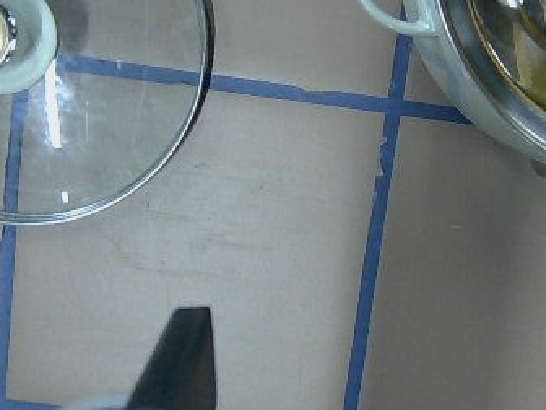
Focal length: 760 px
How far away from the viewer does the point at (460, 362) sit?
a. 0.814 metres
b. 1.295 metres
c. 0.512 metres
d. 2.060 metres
c.
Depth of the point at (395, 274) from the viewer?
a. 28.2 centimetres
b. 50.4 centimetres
b.
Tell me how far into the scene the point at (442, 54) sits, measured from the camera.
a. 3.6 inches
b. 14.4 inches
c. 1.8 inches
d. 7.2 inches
b.
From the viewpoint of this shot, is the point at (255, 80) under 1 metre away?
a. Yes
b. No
a.
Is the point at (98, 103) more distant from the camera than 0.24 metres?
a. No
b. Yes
b.
